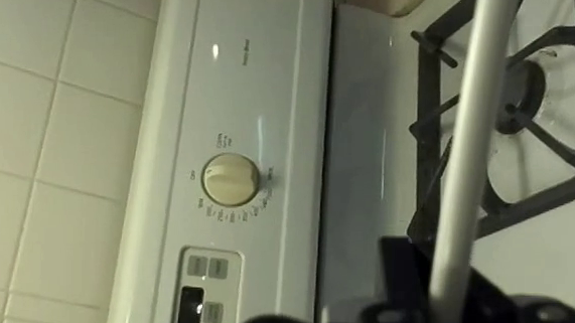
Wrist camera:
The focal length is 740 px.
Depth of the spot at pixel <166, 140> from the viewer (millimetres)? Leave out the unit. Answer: 664
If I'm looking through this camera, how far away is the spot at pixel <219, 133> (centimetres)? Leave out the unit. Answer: 68.1
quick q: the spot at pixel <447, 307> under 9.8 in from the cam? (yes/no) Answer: yes
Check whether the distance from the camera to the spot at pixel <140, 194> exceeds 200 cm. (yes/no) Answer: no
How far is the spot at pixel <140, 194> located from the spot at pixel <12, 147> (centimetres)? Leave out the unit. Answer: 13.5
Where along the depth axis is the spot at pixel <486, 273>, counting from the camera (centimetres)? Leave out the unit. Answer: 62.1
